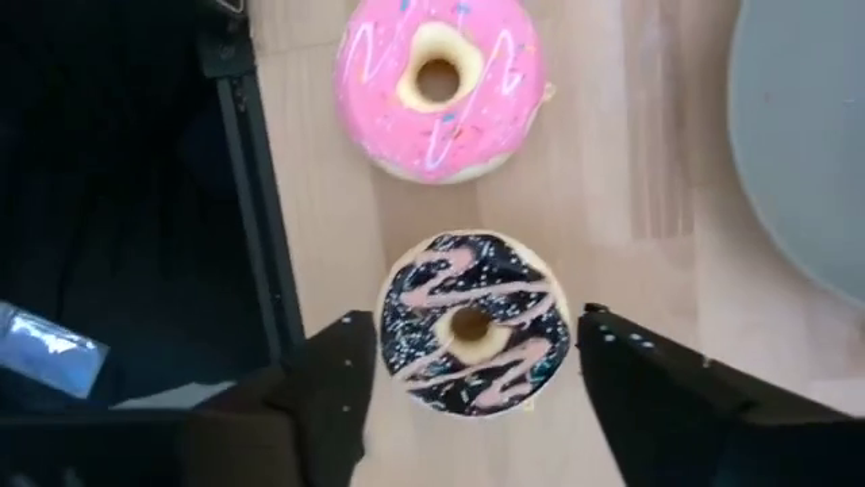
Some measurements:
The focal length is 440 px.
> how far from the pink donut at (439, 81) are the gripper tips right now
104 mm
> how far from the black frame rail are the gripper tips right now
140 mm
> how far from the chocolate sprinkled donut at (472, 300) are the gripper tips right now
65 mm
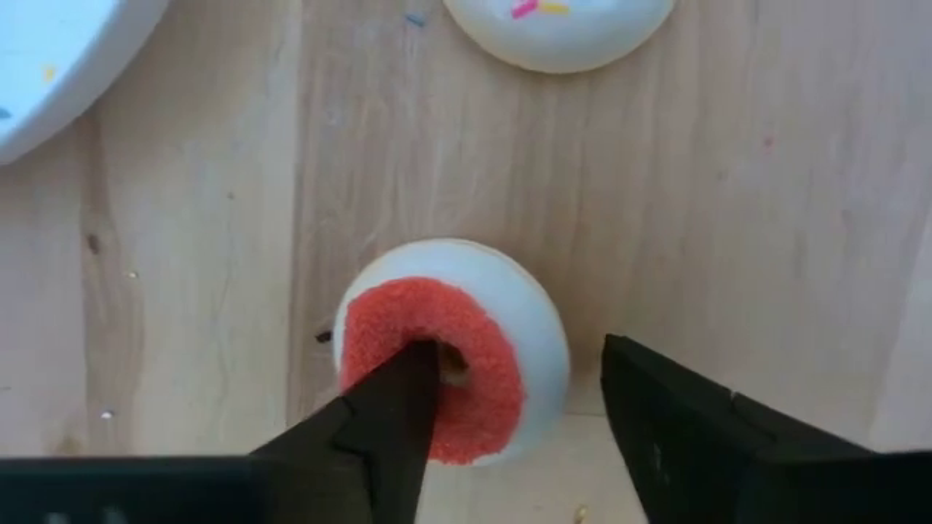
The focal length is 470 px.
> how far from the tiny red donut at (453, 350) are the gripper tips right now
22 mm
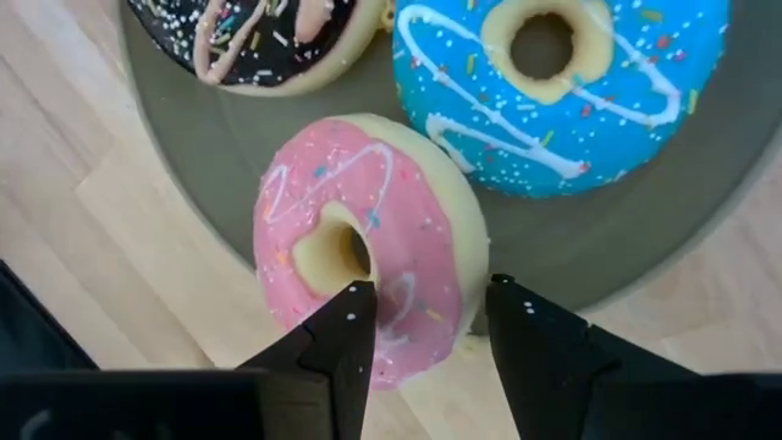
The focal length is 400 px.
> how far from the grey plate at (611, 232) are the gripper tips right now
64 mm
